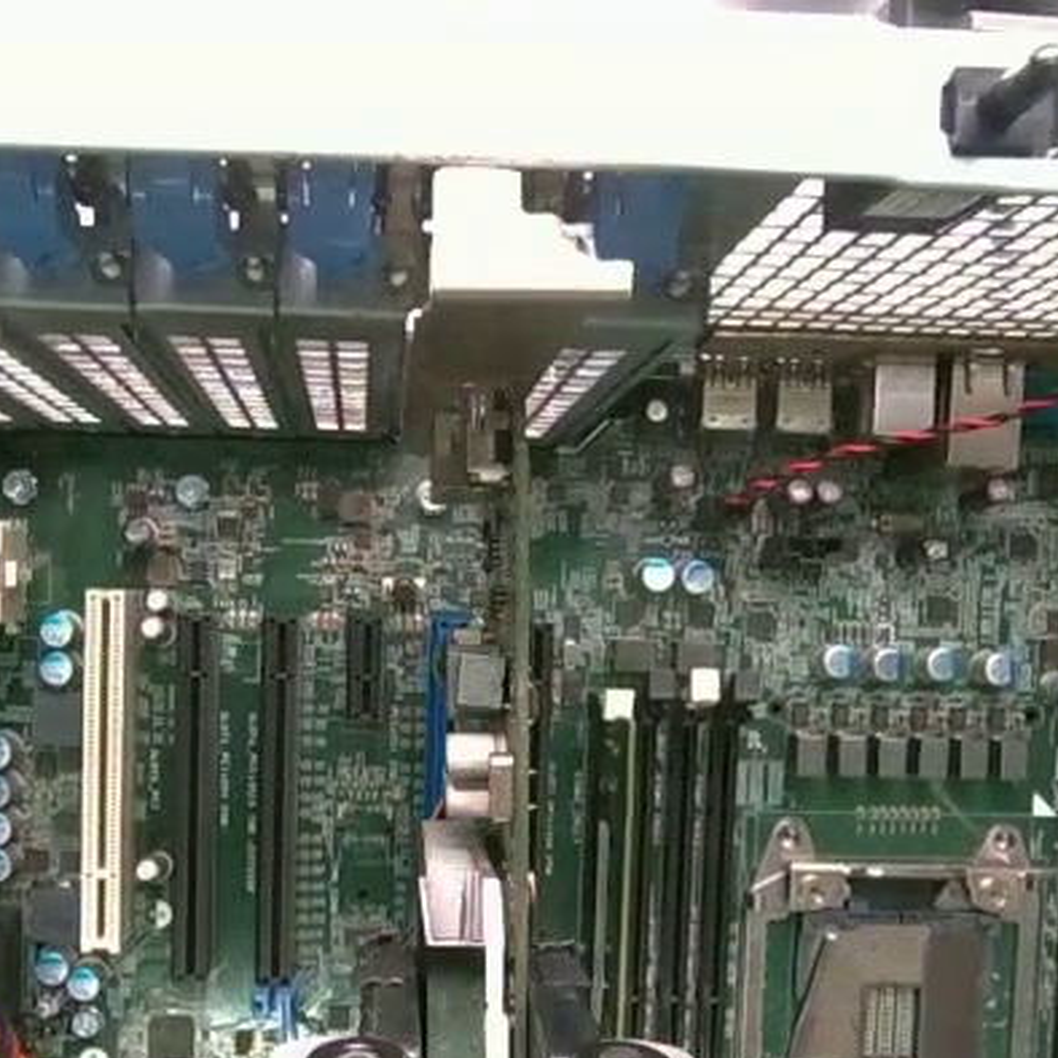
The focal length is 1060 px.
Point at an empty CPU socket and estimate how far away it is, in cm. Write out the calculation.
Position in the image: (887, 997)
Edge pixels: (745, 957), (1040, 975)
Span in the image = √((1040 - 745)² + (975 - 957)²) = 296 px
Real span ≈ 7.8 cm
Depth = focal length · real span / span in the image = 1060 · 7.8 / 296 = 27.9 cm
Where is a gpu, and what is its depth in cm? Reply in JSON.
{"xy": [463, 900], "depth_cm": 14.5}
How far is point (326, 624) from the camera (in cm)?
26.0
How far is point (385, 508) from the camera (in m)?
0.26
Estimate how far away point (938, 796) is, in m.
0.27
